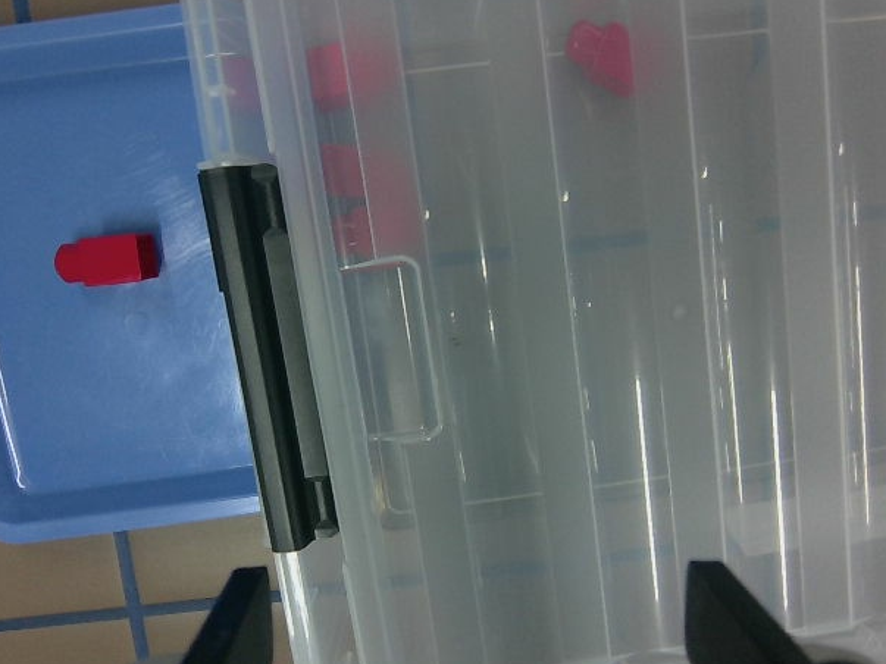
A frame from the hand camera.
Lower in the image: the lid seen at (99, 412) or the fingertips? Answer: the fingertips
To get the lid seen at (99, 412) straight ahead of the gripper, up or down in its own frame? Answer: down
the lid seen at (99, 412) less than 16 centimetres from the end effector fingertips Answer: no
